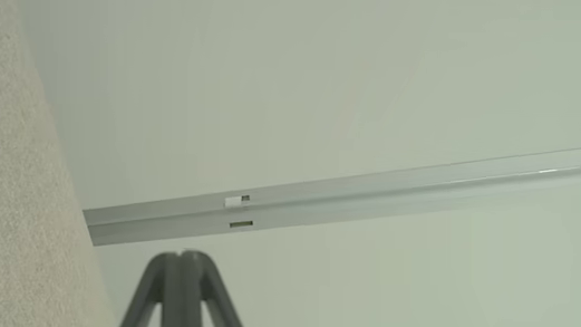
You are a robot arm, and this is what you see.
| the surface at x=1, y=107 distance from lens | 11.6 in |
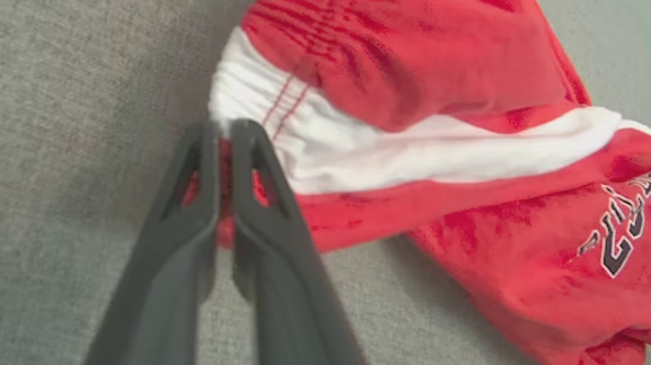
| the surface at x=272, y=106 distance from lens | 4.8 in |
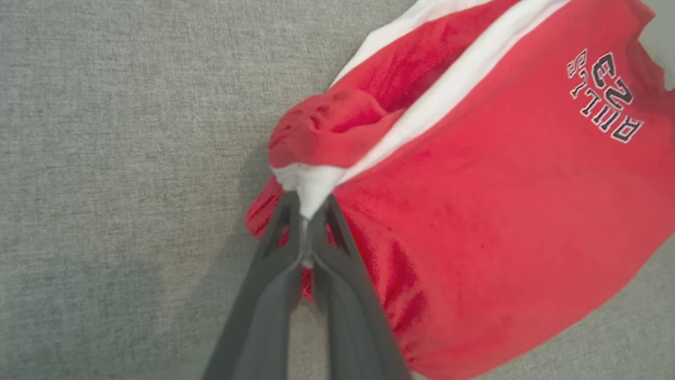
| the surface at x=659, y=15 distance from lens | 13.8 in |
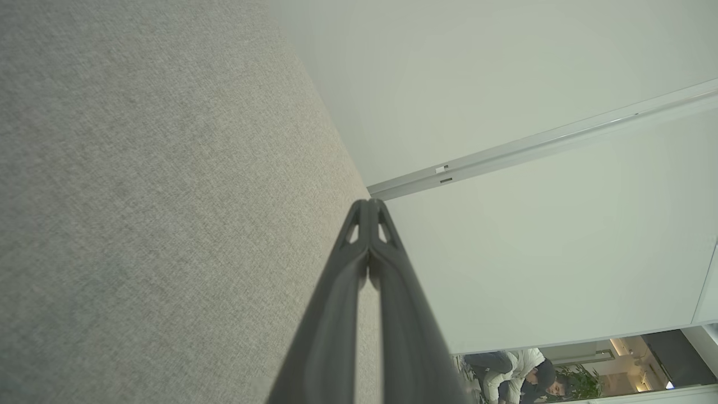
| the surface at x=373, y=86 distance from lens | 26.3 in |
